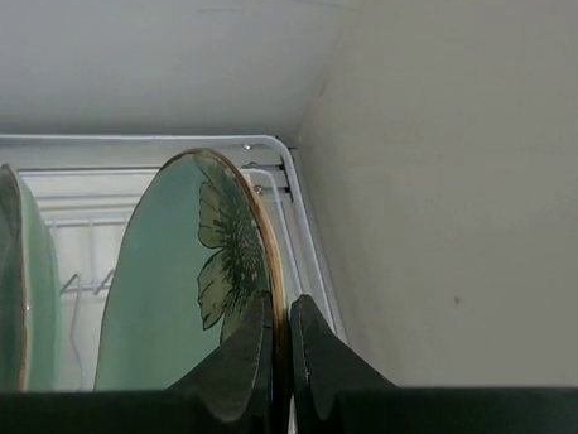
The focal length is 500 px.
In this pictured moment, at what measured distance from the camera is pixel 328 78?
51.9 centimetres

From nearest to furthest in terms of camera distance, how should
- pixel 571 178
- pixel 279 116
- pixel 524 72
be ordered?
pixel 571 178, pixel 524 72, pixel 279 116

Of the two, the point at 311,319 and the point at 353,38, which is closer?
the point at 311,319

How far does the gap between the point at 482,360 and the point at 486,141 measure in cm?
14.7

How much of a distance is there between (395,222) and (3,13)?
0.352 m

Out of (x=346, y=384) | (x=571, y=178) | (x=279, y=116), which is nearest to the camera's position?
(x=346, y=384)

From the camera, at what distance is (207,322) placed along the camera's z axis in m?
0.193

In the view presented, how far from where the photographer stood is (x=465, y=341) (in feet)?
1.142

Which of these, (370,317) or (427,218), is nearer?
(427,218)

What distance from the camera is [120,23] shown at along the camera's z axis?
16.49 inches

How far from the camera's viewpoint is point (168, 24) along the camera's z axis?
1.413 feet

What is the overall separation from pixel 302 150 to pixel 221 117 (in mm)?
103

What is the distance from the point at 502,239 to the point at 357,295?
19.6 centimetres

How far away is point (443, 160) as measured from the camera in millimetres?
362

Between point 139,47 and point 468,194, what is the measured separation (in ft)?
1.009

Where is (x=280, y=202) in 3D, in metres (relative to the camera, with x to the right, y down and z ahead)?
(-0.009, -0.015, 0.522)

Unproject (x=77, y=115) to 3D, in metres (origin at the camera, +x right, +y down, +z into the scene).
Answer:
(-0.209, -0.100, 0.494)

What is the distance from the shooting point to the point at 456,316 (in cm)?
35.6

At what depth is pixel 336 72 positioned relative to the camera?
19.80 inches

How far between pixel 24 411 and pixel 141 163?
1.589ft

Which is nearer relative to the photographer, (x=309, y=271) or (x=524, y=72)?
(x=524, y=72)

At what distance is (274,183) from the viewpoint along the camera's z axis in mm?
530

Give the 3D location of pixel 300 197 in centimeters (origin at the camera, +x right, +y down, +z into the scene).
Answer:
(1.3, -2.1, 53.2)
